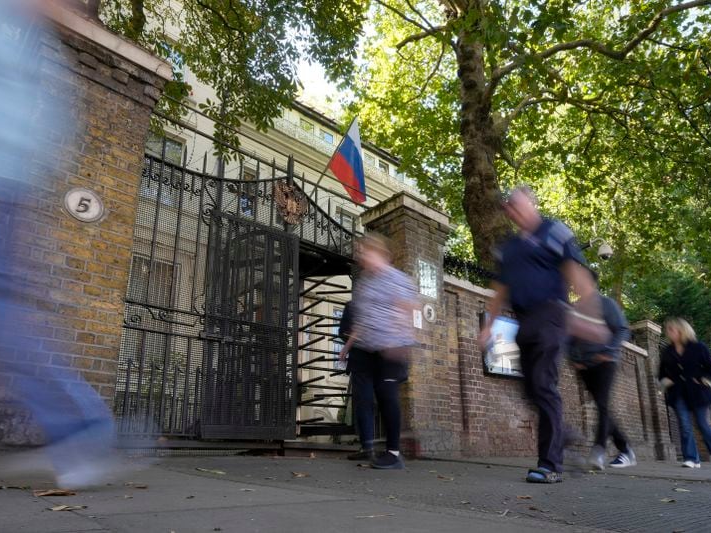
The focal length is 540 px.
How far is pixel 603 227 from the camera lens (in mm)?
20268

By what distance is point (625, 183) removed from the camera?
1641cm

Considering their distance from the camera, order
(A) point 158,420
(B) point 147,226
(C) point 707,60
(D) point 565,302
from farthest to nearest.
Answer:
(C) point 707,60 > (B) point 147,226 > (A) point 158,420 > (D) point 565,302

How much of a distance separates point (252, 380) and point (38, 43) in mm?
3918

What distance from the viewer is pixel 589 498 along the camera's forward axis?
10.3ft

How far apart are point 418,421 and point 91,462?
4.76 m

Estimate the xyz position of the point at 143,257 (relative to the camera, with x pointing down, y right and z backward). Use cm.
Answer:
(-11, -261, -663)

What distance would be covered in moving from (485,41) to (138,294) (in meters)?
5.89

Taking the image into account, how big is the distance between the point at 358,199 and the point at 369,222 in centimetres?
121

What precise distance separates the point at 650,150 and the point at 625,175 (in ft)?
9.59

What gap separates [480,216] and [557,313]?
7.30 m

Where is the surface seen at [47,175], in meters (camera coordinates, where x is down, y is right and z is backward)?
(-0.72, -2.43, -4.23)

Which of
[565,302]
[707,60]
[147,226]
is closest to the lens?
[565,302]

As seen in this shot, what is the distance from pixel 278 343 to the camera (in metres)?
6.66

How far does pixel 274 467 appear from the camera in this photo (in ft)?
14.9

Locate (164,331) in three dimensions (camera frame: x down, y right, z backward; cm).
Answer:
(69, -202, -569)

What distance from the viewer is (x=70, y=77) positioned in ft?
14.9

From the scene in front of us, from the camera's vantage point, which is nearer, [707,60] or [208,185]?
[208,185]

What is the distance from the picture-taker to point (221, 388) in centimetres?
598

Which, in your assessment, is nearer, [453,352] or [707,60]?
[453,352]

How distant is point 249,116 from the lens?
1000cm

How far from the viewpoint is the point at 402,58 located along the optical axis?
1681cm

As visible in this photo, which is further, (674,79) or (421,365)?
(674,79)
